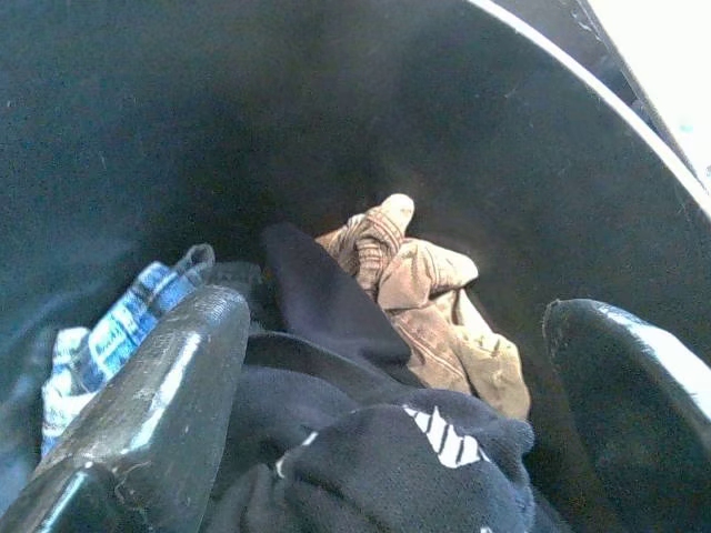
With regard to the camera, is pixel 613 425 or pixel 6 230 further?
pixel 6 230

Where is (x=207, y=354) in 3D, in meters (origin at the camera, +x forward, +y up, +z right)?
(0.074, -0.015, -0.025)

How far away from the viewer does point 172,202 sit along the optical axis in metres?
0.274

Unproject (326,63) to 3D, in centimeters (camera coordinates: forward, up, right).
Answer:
(24.8, 11.1, -1.9)

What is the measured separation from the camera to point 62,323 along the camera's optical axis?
0.241 meters

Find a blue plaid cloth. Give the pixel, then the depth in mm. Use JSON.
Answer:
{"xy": [123, 328], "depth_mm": 254}

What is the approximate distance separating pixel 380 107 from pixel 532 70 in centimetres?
8.8

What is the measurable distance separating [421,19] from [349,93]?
5.8 centimetres

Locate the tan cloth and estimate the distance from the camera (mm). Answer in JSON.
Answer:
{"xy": [428, 293], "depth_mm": 303}

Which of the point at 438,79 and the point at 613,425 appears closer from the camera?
the point at 613,425

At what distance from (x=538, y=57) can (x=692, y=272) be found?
0.420ft

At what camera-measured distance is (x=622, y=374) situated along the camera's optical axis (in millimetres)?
77

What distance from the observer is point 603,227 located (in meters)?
0.243

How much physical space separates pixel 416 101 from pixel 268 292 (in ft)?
0.509

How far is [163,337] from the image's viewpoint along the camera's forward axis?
2.87 inches

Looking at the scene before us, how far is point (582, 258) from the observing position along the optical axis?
25.6cm

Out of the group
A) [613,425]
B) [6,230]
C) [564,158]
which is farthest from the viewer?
[564,158]

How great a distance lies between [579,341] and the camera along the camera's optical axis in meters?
0.091

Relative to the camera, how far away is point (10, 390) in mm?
209
